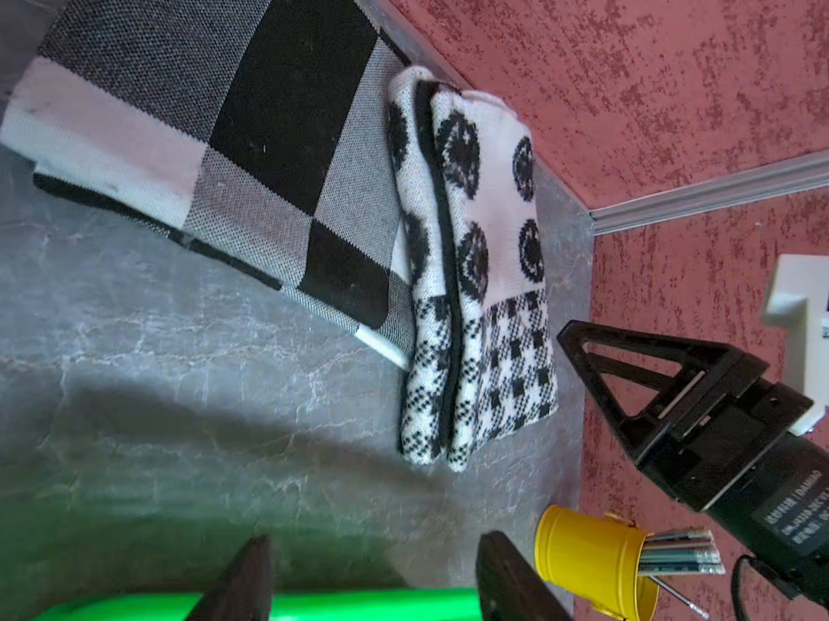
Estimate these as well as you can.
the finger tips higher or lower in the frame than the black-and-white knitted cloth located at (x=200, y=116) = lower
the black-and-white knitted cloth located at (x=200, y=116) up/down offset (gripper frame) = up 3.7 inches
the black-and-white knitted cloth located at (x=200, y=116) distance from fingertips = 9.4 inches
